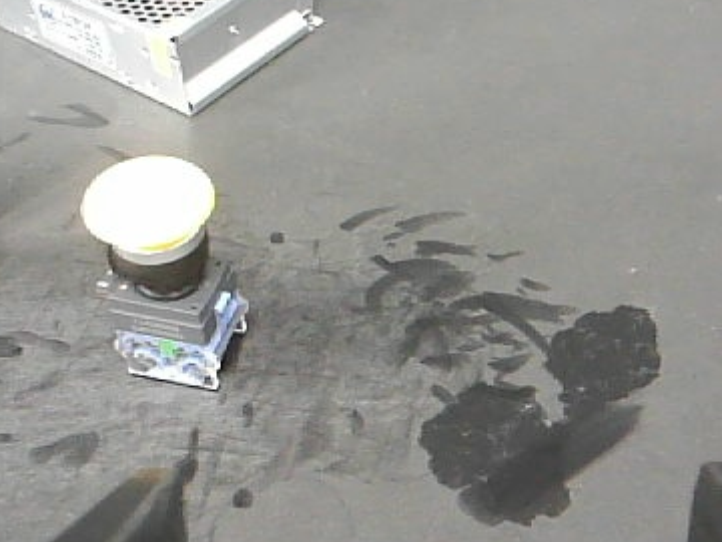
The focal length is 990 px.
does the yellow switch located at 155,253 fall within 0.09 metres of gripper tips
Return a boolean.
false
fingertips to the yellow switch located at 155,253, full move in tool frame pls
left: 0.082 metres; down: 0.026 metres; forward: 0.180 metres
